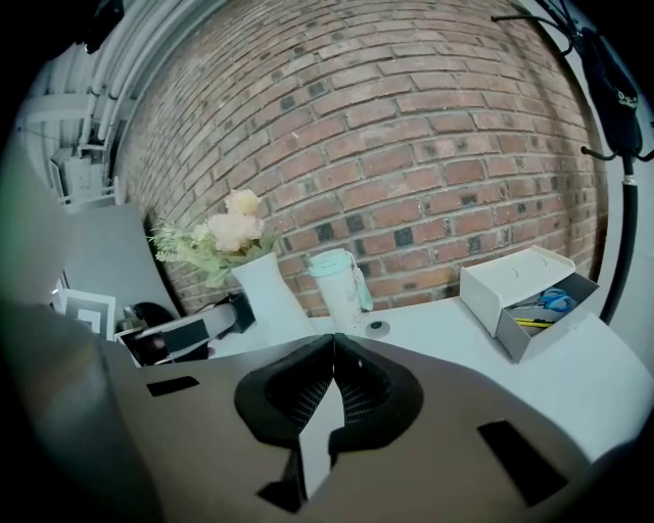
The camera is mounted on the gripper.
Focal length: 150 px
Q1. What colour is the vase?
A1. White

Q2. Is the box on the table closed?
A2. No, it's open

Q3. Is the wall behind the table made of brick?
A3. Yes, the wall behind the table is brick.

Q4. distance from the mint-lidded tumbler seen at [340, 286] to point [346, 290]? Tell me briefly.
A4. Straight line: 0.017 metres.

